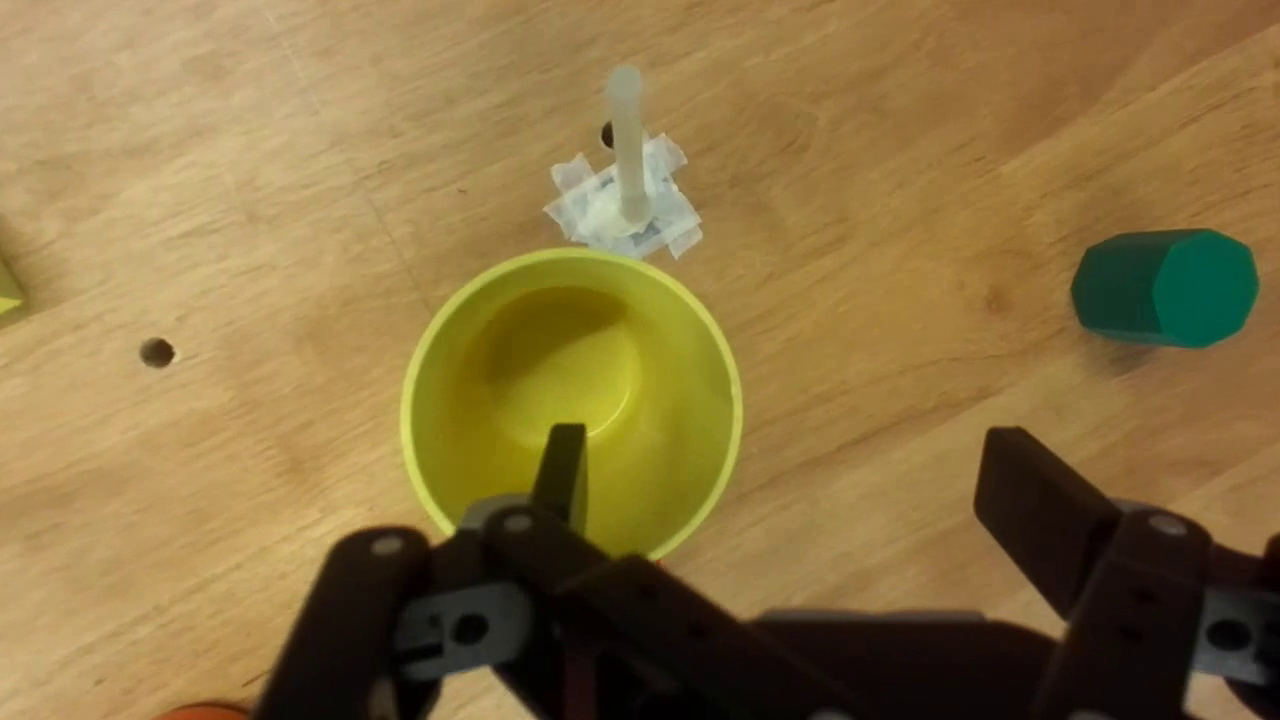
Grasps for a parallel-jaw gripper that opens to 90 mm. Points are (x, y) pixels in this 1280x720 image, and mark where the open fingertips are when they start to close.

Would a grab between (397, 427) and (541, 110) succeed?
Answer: No

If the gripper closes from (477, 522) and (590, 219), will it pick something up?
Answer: Yes

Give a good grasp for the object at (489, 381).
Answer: [[489, 532], [612, 221]]

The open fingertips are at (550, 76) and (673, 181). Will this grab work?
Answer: Yes

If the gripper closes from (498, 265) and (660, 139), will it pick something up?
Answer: No

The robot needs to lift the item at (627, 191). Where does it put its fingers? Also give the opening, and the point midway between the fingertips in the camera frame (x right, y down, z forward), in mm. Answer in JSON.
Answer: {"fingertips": [[577, 186], [684, 111]], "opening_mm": 33, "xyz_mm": [-3, -53, 181]}

